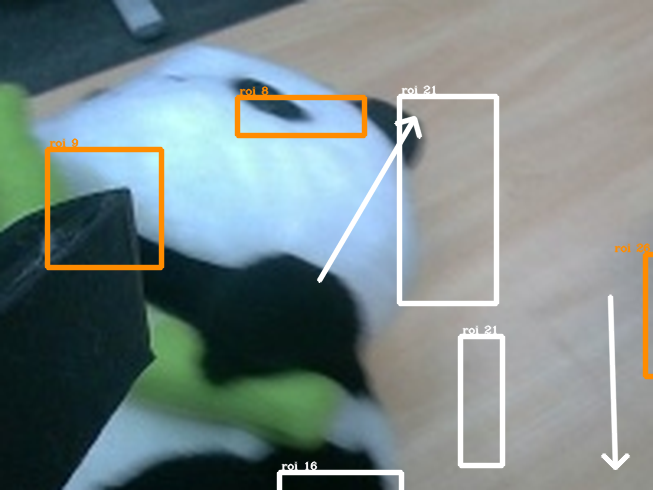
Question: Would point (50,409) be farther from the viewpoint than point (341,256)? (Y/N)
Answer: N

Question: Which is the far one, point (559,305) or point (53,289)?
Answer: point (559,305)

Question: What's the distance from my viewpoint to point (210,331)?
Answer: approx. 16.5 centimeters

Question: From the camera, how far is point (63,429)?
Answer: approx. 8.1 centimeters

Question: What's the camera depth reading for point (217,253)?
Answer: approx. 18.1 centimeters

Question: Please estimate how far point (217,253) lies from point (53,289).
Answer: approx. 10.3 centimeters

